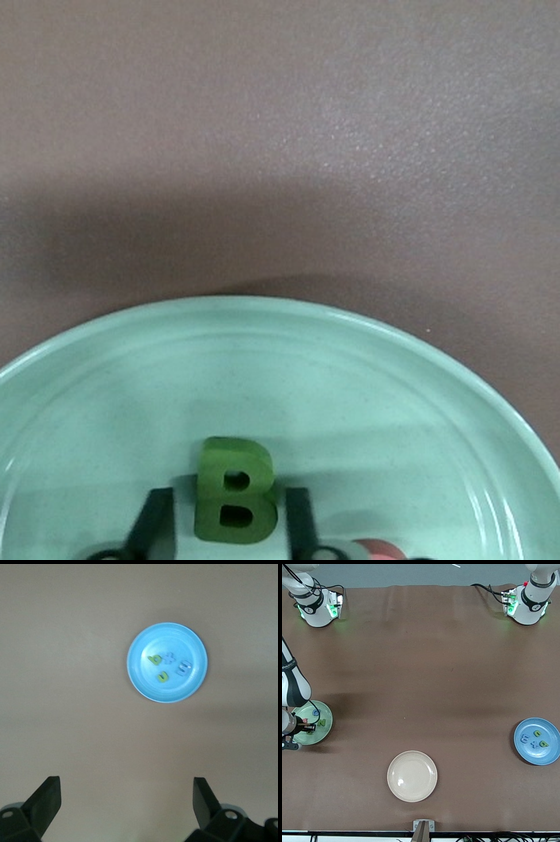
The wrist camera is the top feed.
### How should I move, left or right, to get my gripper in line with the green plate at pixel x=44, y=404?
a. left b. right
a

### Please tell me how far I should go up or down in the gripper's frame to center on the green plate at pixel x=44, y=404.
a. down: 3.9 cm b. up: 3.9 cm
b

